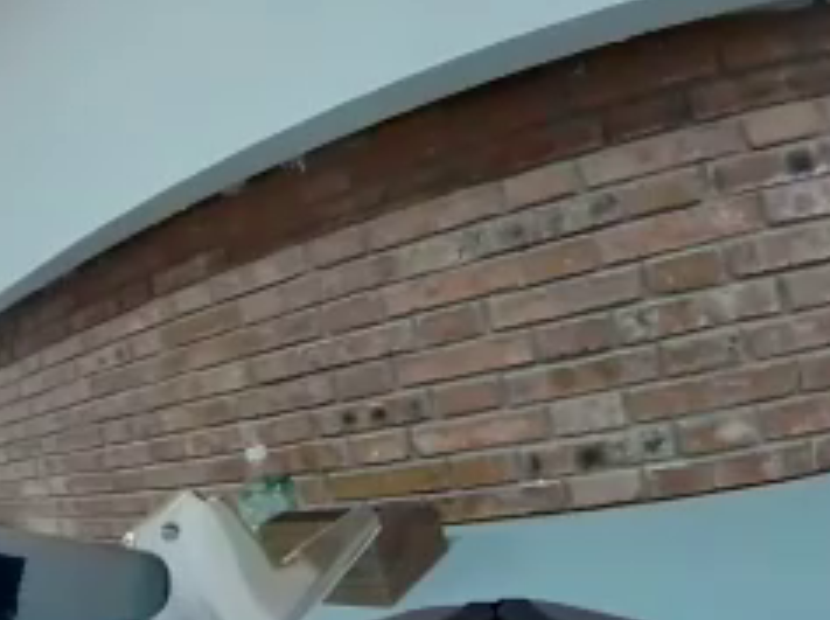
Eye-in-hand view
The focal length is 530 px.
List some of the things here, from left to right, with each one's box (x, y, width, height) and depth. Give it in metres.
- clear plastic bottle: [235, 441, 63, 91]; 0.732 m
- brown cardboard box: [256, 504, 192, 102]; 0.641 m

